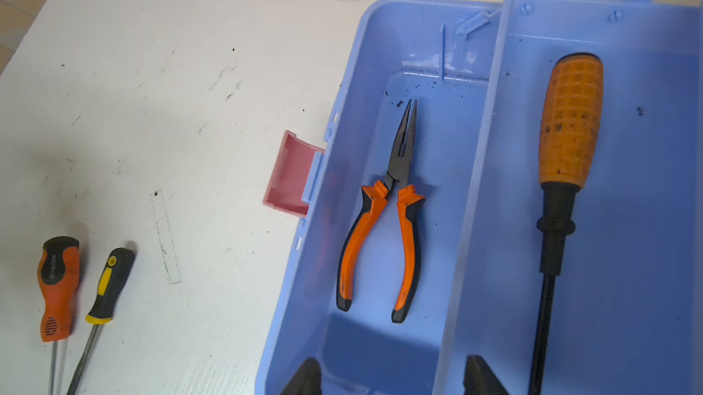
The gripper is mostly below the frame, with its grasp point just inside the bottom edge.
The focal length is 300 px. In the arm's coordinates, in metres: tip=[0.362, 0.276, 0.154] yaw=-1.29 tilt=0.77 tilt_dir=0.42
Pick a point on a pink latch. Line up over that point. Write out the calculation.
Pink latch: at (298, 161)
Going straight down, the gripper lands at: (413, 331)
Gap right in the image ~ -0.071 m
Gap up in the image ~ 0.106 m
Image right, in the arm's axes = (cos(yaw), sin(yaw)) = (cos(-1.29), sin(-1.29)) = (0.277, -0.961)
Image up, in the arm's axes = (-sin(yaw), cos(yaw)) = (0.961, 0.277)
Move = gap right * image right + gap up * image up = -0.071 * (0.277, -0.961) + 0.106 * (0.961, 0.277) = (0.082, 0.098) m
Target = tip + move = (0.362, 0.276) + (0.082, 0.098) = (0.444, 0.374) m
Length of the move = sqrt(0.082**2 + 0.098**2) = 0.128 m
Lined up to begin with (within 0.02 m)? 0.128 >= 0.02, so no
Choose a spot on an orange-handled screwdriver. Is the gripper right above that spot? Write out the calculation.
Orange-handled screwdriver: at (575, 91)
Going straight down, the gripper lands at: (413, 331)
Gap right in the image ~ 0.090 m
Gap up in the image ~ 0.114 m
Image right, in the arm's axes = (cos(yaw), sin(yaw)) = (cos(-1.29), sin(-1.29)) = (0.277, -0.961)
Image up, in the arm's axes = (-sin(yaw), cos(yaw)) = (0.961, 0.277)
Move = gap right * image right + gap up * image up = 0.090 * (0.277, -0.961) + 0.114 * (0.961, 0.277) = (0.134, -0.055) m
Target = tip + move = (0.362, 0.276) + (0.134, -0.055) = (0.496, 0.221) m
Length of the move = sqrt(0.134**2 + (-0.055)**2) = 0.145 m
Lined up (within 0.02 m)? 0.145 >= 0.02, so no
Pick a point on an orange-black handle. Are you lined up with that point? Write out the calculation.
Orange-black handle: at (373, 193)
Going straight down, the gripper lands at: (413, 331)
Gap right in the image ~ -0.026 m
Gap up in the image ~ 0.096 m
Image right, in the arm's axes = (cos(yaw), sin(yaw)) = (cos(-1.29), sin(-1.29)) = (0.277, -0.961)
Image up, in the arm's axes = (-sin(yaw), cos(yaw)) = (0.961, 0.277)
Move = gap right * image right + gap up * image up = -0.026 * (0.277, -0.961) + 0.096 * (0.961, 0.277) = (0.085, 0.052) m
Target = tip + move = (0.362, 0.276) + (0.085, 0.052) = (0.447, 0.328) m
Length of the move = sqrt(0.085**2 + 0.052**2) = 0.100 m
Lined up (within 0.02 m)? 0.100 >= 0.02, so no
